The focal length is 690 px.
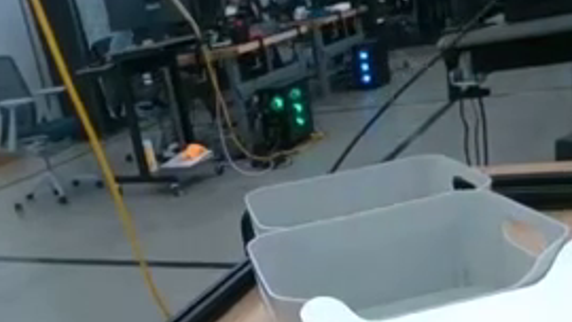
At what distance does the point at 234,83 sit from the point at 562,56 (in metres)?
3.88

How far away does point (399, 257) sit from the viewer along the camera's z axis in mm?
550

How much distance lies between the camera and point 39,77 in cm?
552.2

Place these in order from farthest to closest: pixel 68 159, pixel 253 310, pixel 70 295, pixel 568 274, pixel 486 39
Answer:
pixel 68 159
pixel 70 295
pixel 486 39
pixel 253 310
pixel 568 274

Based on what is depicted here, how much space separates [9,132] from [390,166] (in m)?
4.96

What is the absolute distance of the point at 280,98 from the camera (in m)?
4.89

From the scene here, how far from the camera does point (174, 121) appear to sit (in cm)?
495.0

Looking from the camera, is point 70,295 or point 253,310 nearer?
point 253,310

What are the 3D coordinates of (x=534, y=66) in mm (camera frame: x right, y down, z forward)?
(385, -143, 1132)

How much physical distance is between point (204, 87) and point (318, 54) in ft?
2.76

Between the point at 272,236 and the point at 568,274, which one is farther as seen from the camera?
the point at 272,236

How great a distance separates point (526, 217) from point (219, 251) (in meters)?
2.79

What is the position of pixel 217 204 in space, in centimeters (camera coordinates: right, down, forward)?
(-40.7, 25.7, 398.6)

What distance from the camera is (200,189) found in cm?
439.1

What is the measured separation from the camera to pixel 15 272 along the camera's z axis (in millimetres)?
3323

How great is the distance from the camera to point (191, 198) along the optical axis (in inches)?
164.93

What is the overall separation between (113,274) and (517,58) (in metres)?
2.38

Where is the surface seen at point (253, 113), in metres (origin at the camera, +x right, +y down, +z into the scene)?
(-0.241, -0.321, 4.878)

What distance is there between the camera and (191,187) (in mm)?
4487

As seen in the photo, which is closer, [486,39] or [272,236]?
[272,236]

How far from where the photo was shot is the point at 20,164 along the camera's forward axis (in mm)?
5514

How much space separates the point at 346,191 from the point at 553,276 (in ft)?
0.97

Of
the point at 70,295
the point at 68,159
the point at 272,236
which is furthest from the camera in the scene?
the point at 68,159
